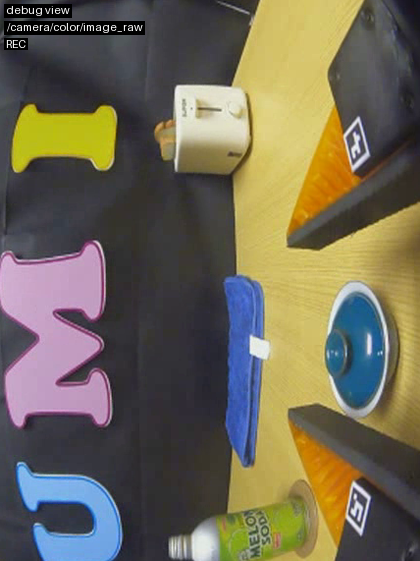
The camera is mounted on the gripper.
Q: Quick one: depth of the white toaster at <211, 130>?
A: 46.3 centimetres
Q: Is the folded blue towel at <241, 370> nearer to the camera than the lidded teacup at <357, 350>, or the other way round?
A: the lidded teacup
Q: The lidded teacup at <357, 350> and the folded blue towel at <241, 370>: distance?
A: 41.2 centimetres
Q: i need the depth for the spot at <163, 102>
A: 58.7 centimetres
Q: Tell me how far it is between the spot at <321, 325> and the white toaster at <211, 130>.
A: 37.6 centimetres
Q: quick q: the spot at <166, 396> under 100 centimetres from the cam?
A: yes
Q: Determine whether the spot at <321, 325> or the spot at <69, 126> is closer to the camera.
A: the spot at <321, 325>
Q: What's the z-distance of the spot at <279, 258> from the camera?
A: 40.5 centimetres
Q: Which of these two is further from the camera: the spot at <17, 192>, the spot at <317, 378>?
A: the spot at <17, 192>
